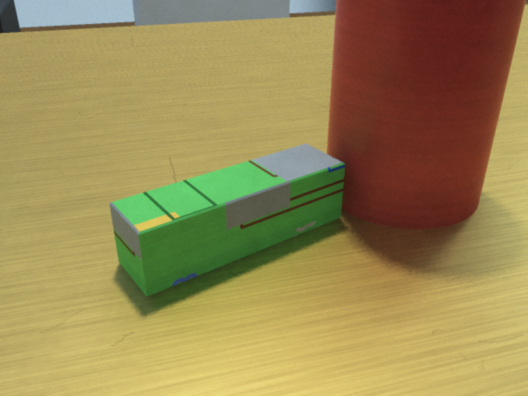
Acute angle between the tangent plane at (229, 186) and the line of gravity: 90 degrees
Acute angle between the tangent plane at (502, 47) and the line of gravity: 0 degrees
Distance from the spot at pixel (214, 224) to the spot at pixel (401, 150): 9.5 cm
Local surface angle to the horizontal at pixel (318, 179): 90 degrees
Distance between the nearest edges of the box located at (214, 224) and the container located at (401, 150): 0.7 cm
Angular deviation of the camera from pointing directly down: 61 degrees
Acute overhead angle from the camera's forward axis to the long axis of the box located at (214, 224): 54 degrees
